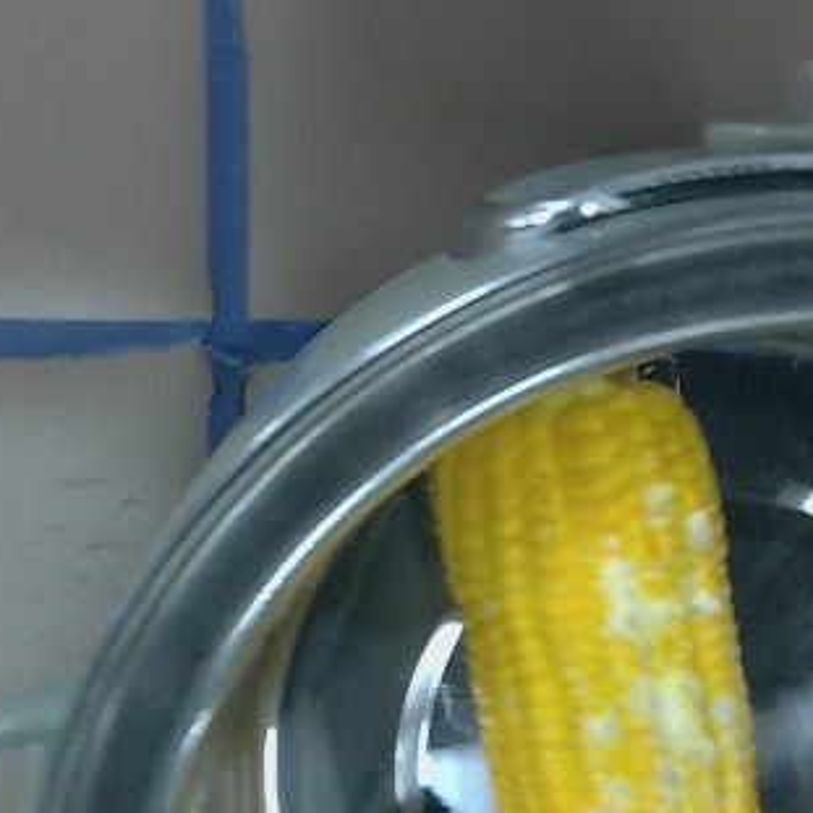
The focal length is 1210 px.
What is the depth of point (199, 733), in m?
0.173
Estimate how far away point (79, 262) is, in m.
0.287
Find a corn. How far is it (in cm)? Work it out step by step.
Location: (581, 526)
Edges: (487, 740), (745, 700)
Span in pixels = √((745 − 487)² + (740 − 700)²) = 261 px
Real span ≈ 4.7 cm
Depth = focal length × real span ÷ span in pixels = 1210 × 4.7 ÷ 261 = 21.8 cm
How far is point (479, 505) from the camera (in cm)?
20.7
